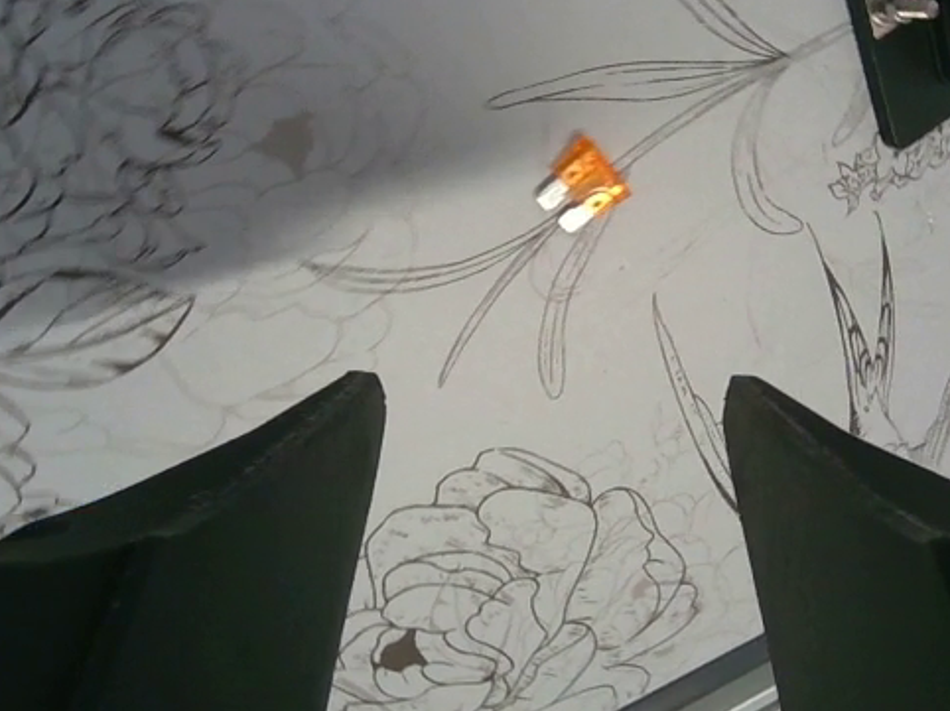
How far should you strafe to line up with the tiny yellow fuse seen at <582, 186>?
right: 0.5 inches
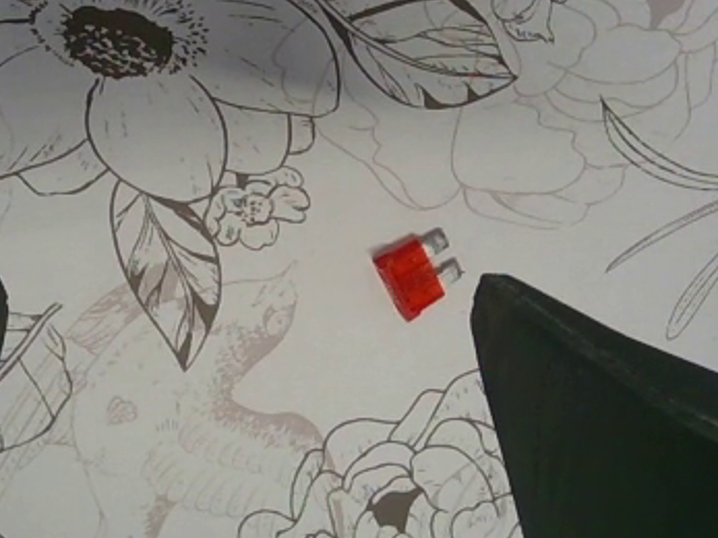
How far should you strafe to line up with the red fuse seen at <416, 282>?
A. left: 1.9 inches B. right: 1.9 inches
B. right: 1.9 inches
